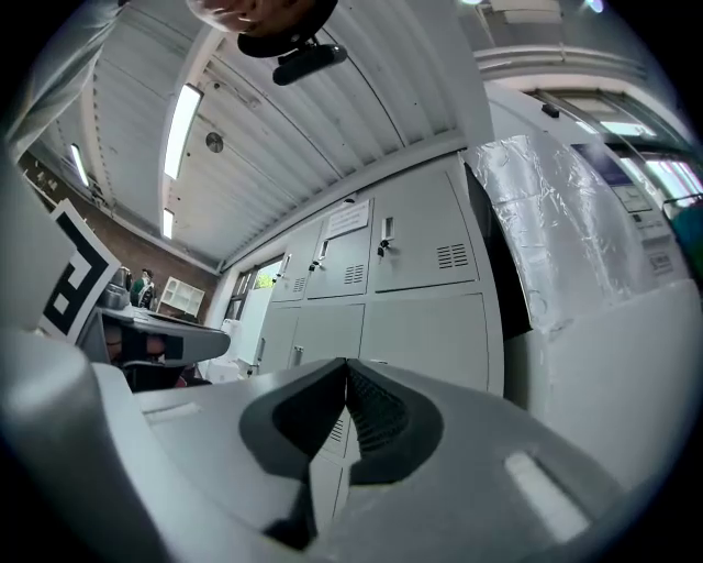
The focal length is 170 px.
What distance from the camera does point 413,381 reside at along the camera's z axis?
73mm

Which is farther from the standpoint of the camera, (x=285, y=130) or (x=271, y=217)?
(x=271, y=217)

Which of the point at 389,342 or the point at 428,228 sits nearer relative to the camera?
the point at 389,342

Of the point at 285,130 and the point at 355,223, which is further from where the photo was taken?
the point at 285,130

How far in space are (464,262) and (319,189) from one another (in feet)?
6.23

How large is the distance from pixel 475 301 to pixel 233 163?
2409mm

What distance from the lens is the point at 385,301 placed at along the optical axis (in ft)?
1.37

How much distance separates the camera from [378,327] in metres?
0.40

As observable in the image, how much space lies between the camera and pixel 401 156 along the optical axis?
122.5 centimetres

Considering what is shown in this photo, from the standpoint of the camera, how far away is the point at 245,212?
2238mm

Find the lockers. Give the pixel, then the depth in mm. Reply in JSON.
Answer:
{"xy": [417, 274], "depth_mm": 394}

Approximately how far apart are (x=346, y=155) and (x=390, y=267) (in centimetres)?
152.0

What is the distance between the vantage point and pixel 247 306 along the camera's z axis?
274.2 centimetres

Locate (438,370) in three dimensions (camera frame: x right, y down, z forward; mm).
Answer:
(176, 182, 278)

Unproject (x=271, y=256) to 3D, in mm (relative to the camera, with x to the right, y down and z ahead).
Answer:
(-1400, -372, 2823)

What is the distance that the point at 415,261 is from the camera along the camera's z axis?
412 mm

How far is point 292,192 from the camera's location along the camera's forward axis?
188.6 cm

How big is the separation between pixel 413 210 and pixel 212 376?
205.1 centimetres
